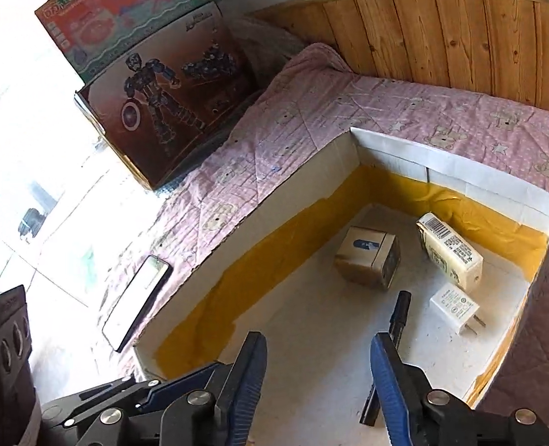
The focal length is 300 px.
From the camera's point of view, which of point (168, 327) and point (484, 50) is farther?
point (484, 50)

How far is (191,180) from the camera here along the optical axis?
614mm

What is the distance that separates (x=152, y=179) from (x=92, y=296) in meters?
0.311

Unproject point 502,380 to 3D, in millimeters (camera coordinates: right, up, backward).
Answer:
(193, -131, -180)

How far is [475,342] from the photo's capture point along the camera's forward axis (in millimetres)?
212

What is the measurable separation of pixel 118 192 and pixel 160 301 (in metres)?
0.571

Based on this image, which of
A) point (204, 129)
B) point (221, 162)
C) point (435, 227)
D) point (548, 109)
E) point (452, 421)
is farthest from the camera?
point (204, 129)

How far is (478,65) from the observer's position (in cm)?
41.6

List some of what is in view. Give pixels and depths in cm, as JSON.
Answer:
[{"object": "open white cardboard box", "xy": [491, 186], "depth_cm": 19.5}, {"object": "white charger plug", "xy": [455, 309], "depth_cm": 22.4}, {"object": "black marker pen", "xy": [400, 317], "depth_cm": 25.3}, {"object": "phone", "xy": [138, 302], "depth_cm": 46.0}, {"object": "cream tissue pack", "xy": [451, 248], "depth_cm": 23.2}, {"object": "small brown carton", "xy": [368, 258], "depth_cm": 27.3}]

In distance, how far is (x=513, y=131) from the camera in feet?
1.164

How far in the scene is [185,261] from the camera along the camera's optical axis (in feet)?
1.546

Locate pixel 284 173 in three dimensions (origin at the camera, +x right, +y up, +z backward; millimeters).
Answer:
(15, 83, -505)

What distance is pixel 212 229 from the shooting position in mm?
491

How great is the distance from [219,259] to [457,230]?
234 mm

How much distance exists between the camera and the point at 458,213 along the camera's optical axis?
0.251m

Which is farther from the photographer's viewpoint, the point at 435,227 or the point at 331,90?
the point at 331,90

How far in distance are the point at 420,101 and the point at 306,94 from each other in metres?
0.262

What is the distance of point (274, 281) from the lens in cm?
31.7
